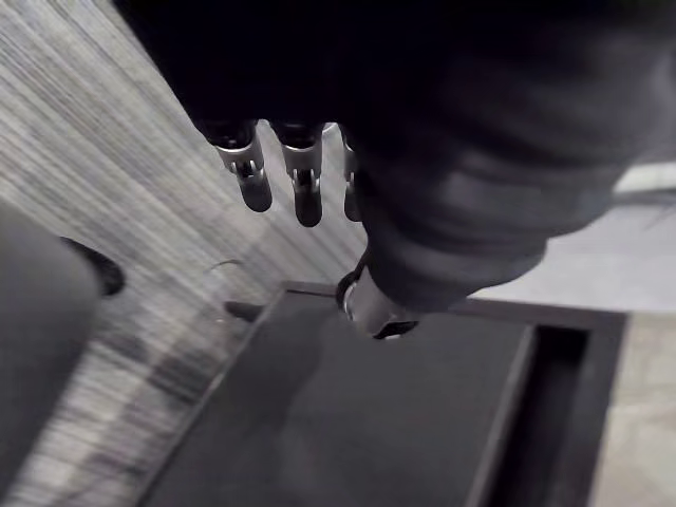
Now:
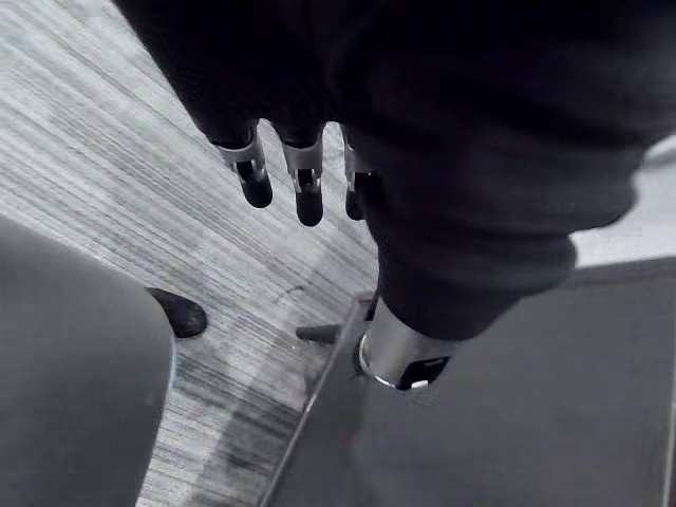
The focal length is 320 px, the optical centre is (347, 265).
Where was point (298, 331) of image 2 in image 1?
[228, 305]
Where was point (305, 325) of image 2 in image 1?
[236, 300]
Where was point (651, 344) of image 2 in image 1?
[494, 381]
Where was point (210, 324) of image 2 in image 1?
[127, 286]
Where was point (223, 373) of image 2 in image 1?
[137, 338]
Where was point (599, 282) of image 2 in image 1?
[474, 315]
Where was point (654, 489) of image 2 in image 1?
out of view
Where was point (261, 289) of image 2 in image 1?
[190, 257]
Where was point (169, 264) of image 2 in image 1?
[86, 214]
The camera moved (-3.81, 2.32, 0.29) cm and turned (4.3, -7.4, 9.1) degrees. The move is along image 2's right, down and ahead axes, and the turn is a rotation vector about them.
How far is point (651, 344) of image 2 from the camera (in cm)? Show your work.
In image 1: (494, 381)
Lens distortion: small
With the camera's turn undone = (494, 381) rotated by (-4.3, 7.4, -9.1) degrees = (574, 388)
Disparity in x = 574 − 651 = -77 px
Pixels from centre = 574 − 347 = 227 px
Depth = (focal length × move right − pixels from centre × move ahead) / disparity = (320 × (-3.81) − 227 × 0.29) / (-77) = (-1219.2 − 65.83) / (-77) = -1285.03 / (-77) = 16.7 cm
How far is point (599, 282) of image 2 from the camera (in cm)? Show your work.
In image 1: (474, 315)
Lens distortion: small
With the camera's turn undone = (474, 315) rotated by (-4.3, 7.4, -9.1) degrees = (536, 318)
Disparity in x = 536 − 599 = -63 px
Pixels from centre = 536 − 347 = 189 px
Depth = (focal length × move right − pixels from centre × move ahead) / disparity = (320 × (-3.81) − 189 × 0.29) / (-63) = (-1219.2 − 54.81) / (-63) = -1274.01 / (-63) = 20.2 cm
